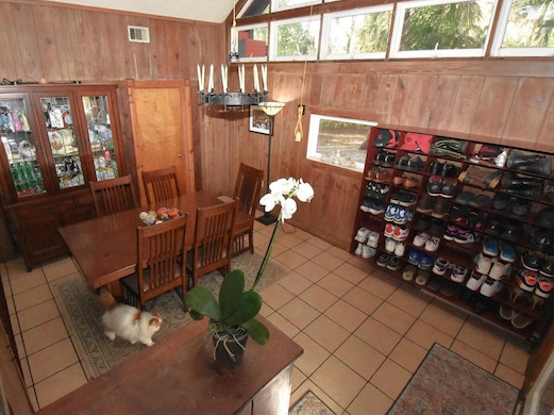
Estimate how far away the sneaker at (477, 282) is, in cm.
262.9
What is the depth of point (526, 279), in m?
2.320
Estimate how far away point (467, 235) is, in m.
2.643
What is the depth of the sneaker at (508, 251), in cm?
242.0
